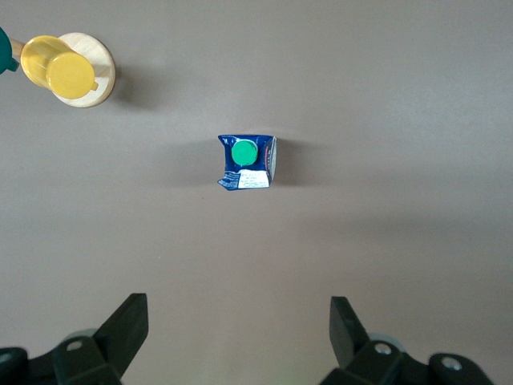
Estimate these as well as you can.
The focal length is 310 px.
the green cap at 244,150 distance from fingertips: 9.9 inches
